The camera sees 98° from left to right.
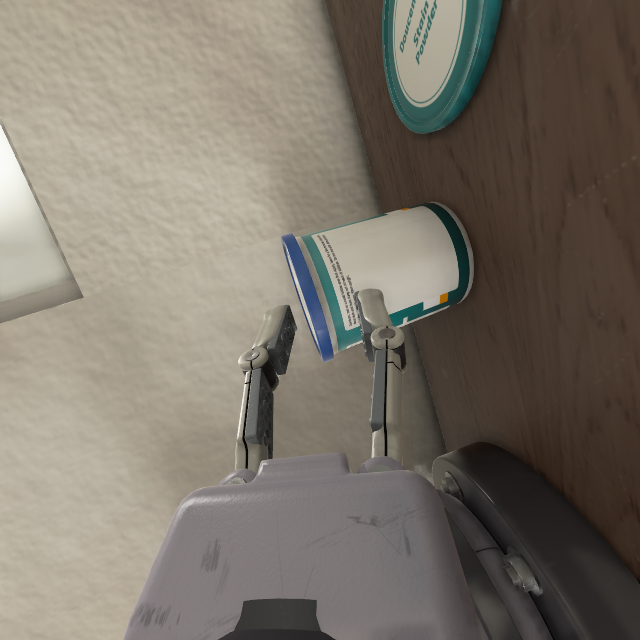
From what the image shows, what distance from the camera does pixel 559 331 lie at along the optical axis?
0.514 ft

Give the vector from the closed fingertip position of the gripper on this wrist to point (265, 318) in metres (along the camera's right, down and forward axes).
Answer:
(-0.028, -0.004, 0.005)

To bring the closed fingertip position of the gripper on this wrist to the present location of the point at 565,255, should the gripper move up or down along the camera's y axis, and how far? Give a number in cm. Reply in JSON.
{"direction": "up", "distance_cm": 3.6}

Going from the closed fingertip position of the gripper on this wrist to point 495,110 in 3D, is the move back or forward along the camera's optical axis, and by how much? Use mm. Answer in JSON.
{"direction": "forward", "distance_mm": 21}

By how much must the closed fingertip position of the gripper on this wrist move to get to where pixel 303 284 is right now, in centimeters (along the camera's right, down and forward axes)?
(-1.2, -2.7, 5.3)

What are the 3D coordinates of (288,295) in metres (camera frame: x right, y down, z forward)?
(-0.038, -0.029, 0.334)

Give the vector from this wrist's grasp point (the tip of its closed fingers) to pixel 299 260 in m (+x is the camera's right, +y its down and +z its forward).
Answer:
(-0.015, -0.044, 0.057)

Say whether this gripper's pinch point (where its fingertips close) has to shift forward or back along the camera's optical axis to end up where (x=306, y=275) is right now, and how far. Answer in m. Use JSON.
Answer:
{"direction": "forward", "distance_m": 0.054}

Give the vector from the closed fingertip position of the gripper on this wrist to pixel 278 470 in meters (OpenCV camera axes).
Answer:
(-0.011, 0.030, -0.068)

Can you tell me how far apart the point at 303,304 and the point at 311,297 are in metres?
0.075

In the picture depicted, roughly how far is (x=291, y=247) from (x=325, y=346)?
74mm

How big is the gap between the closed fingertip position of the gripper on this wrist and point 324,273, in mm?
68

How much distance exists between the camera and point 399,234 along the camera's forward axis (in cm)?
19.9

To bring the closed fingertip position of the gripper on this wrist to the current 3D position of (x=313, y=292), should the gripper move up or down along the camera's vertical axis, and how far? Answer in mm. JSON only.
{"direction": "up", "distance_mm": 22}

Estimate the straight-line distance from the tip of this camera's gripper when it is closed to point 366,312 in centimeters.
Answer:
2.3

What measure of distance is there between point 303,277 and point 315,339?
0.086 metres

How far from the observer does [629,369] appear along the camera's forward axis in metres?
0.128

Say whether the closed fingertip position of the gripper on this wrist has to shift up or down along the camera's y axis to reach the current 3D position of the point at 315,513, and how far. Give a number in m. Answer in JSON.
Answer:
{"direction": "down", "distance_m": 0.031}

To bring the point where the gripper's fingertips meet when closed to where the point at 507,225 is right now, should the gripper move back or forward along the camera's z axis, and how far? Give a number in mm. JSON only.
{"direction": "forward", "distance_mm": 37}

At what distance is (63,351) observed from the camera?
31.0 cm
